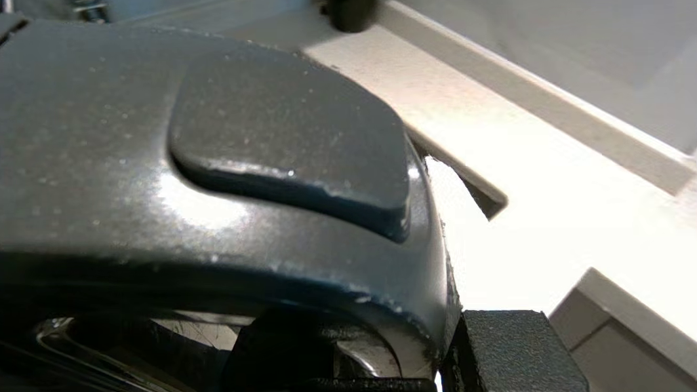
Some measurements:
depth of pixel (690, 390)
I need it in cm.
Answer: roughly 39.7 cm
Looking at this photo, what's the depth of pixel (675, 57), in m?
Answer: roughly 0.443 m
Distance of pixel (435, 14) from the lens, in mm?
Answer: roughly 607 mm
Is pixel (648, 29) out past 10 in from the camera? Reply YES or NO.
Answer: YES
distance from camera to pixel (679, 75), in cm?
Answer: roughly 44.8 cm
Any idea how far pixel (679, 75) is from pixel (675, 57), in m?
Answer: roughly 0.019 m
